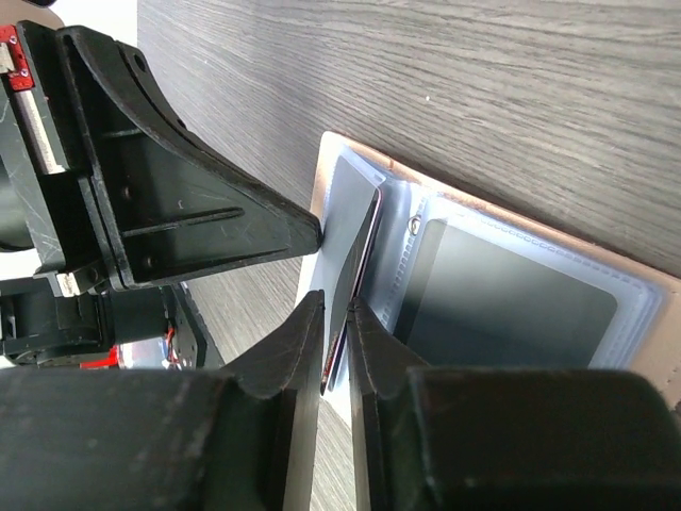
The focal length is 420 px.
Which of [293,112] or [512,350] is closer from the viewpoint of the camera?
[512,350]

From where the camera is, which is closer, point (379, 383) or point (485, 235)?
point (379, 383)

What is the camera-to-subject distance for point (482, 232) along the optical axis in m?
0.12

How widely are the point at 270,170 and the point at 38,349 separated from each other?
0.897 feet

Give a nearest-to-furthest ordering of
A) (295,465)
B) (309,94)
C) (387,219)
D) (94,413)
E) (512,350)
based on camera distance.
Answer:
(94,413), (295,465), (512,350), (387,219), (309,94)

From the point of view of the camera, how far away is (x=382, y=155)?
16.0 centimetres

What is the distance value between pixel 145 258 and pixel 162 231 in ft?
0.04

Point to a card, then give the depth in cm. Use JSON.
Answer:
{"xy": [353, 261], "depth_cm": 16.0}

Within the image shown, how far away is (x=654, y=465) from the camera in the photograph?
1.18 inches

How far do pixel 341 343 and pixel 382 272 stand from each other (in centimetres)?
3.4

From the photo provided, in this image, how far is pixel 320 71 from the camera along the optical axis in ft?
0.64

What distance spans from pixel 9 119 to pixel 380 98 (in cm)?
13.1

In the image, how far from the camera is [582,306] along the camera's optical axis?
0.10 m

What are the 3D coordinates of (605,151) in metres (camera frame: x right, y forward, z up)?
(0.063, 0.098, 0.025)

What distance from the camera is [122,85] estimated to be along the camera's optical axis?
0.16m

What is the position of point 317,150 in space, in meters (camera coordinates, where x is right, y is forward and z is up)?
(-0.012, 0.202, 0.050)

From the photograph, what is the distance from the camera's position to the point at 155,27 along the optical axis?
0.43 m

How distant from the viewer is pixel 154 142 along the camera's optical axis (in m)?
0.17
